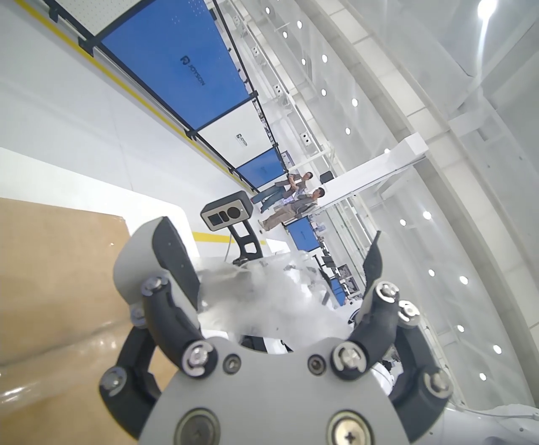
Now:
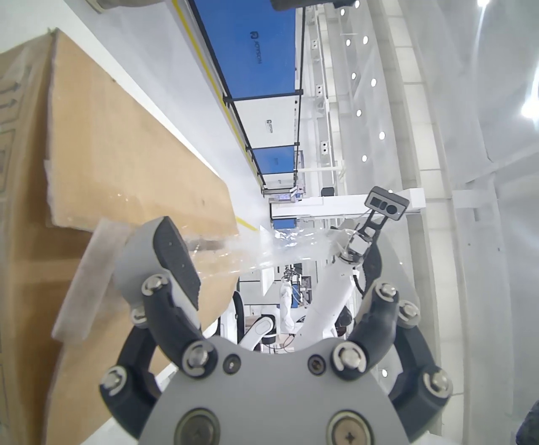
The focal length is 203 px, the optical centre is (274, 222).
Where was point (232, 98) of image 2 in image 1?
[195, 130]
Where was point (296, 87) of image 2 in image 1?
[249, 92]
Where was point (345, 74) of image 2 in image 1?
[296, 64]
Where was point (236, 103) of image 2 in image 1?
[200, 132]
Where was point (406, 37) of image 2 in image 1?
[334, 0]
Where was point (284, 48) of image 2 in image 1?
[219, 60]
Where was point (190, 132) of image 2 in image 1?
[164, 178]
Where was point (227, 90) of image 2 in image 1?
[187, 124]
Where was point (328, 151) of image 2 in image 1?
[311, 140]
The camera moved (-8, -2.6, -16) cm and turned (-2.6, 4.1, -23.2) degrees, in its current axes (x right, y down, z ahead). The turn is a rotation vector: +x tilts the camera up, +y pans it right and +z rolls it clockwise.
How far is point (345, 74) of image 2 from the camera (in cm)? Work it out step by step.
Match in image 1: (296, 64)
Lens distortion: too large to triangulate
Depth by eye ≈ 592.9 cm
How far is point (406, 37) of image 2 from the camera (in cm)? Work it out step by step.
Match in image 1: (334, 0)
Lens distortion: too large to triangulate
Depth by eye ≈ 439.6 cm
